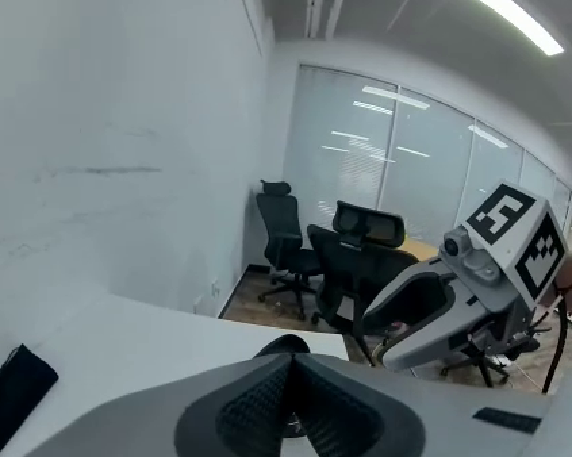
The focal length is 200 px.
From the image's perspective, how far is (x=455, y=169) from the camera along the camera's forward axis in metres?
1.943

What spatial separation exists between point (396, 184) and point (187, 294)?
2.175 m

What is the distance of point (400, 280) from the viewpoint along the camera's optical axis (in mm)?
204

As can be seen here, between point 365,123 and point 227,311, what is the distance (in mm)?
2255

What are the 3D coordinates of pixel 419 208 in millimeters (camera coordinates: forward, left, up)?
(2064, -1509, 253)

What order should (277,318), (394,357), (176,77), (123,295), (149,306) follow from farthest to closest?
(277,318)
(176,77)
(123,295)
(149,306)
(394,357)

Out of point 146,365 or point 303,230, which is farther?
point 303,230

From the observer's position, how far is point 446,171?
195.8 cm

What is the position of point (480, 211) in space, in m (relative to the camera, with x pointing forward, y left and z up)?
(0.145, -0.179, 0.021)

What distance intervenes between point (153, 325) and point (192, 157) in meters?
0.692

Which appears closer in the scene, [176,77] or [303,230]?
[176,77]

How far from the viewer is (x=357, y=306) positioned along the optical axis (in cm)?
101.9

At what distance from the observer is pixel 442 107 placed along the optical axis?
1.818 m

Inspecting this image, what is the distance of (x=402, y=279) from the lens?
0.666 feet

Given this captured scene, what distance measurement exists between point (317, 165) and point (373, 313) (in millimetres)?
2019

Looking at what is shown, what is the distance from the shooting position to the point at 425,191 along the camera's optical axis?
2.024 m

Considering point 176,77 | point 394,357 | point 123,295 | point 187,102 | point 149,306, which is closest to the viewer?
point 394,357

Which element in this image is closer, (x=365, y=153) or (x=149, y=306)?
(x=149, y=306)

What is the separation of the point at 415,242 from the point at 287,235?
120.1 cm

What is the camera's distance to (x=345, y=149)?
2007 mm

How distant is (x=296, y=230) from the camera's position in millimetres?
2025

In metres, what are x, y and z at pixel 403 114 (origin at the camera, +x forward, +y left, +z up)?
(1.883, -1.233, 1.256)

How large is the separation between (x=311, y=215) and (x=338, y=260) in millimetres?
1306
